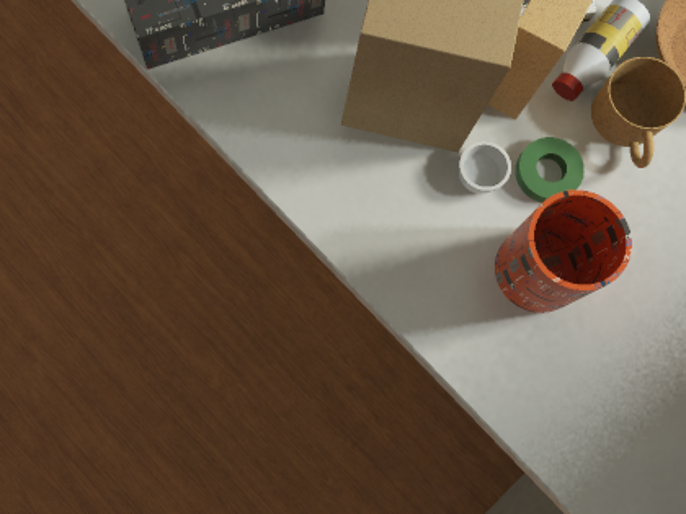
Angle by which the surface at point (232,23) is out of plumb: 0°
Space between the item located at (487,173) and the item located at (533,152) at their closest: 1.1 cm
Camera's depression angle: 78°
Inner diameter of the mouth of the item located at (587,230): 8.3 cm
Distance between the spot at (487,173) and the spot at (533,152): 5.2 cm
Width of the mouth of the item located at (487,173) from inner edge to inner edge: 4.6 cm
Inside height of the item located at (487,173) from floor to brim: 2.4 cm
